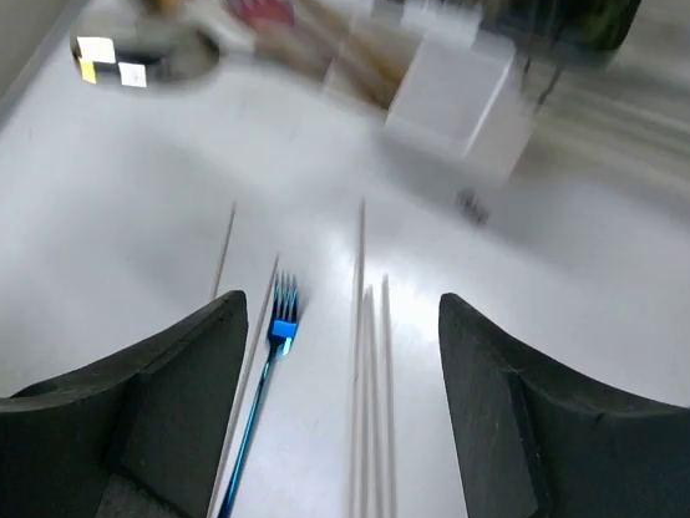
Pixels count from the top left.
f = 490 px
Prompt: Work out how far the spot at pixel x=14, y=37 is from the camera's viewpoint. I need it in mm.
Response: approx. 630 millimetres

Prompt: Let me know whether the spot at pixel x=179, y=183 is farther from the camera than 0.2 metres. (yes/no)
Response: yes

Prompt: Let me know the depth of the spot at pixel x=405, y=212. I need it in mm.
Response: approx. 360 millimetres

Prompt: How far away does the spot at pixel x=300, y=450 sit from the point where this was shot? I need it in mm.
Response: approx. 347 millimetres

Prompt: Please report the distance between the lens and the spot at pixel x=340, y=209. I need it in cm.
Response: approx. 38.1 centimetres

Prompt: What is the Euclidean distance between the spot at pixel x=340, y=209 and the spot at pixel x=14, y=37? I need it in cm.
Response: approx. 55.3 centimetres

